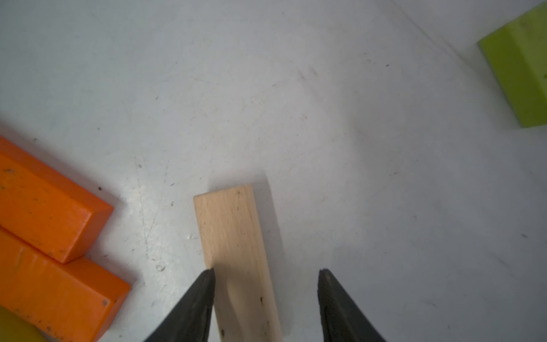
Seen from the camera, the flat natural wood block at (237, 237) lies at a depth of 0.100 metres.
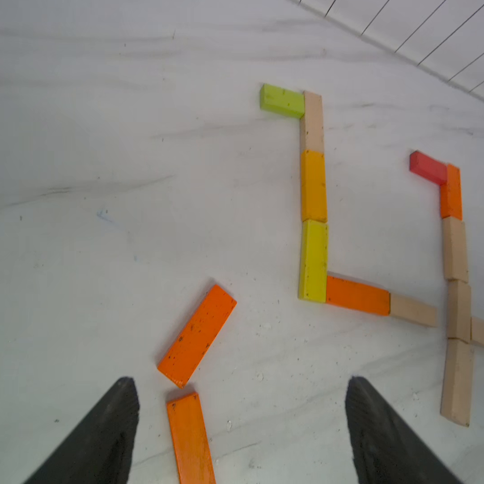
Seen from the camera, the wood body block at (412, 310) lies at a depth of 0.377 metres.
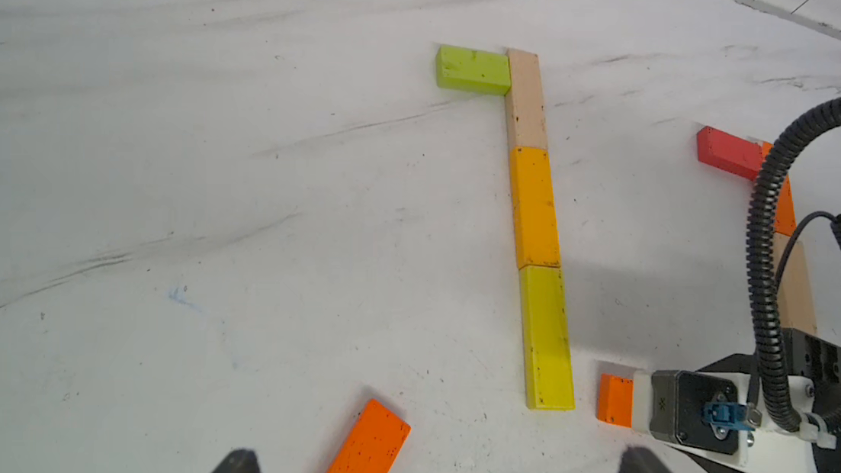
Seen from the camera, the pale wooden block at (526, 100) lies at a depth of 0.418 metres.
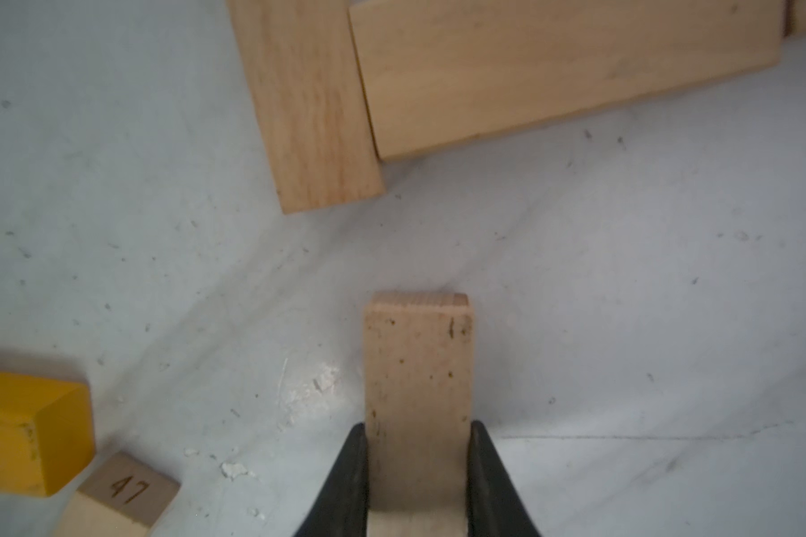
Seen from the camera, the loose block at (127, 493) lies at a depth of 0.095 metres.
